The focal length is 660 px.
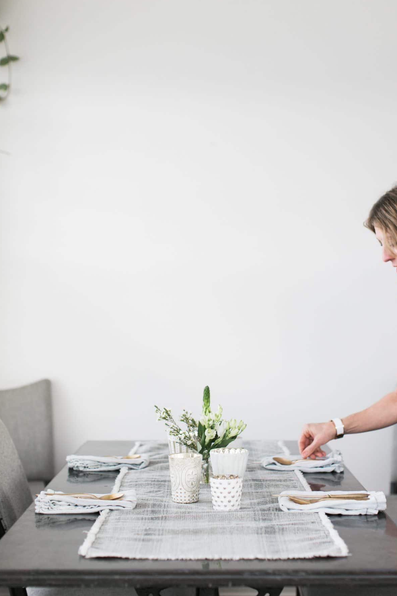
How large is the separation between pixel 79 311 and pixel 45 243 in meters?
0.36

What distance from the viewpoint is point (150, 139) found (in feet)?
10.2

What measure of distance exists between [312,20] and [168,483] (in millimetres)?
2345

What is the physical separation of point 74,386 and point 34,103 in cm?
135

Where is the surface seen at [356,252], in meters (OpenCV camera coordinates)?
(0.75, -0.21, 3.10)

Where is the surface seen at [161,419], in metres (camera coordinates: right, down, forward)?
(-0.09, 0.30, 1.67)

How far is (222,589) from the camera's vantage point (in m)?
2.81

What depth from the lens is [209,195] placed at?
3.11m

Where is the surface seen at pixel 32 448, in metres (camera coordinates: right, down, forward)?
(-0.75, 0.68, 3.02)

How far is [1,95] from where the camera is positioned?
3.11 m

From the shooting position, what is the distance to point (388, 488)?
3111mm

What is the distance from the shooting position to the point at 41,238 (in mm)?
3121

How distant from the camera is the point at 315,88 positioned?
3094mm

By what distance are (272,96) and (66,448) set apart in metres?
1.92

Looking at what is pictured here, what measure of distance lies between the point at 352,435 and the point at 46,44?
2343 millimetres

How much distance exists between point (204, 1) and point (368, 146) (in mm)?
1043

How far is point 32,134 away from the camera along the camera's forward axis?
311 centimetres

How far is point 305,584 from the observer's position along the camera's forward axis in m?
1.12
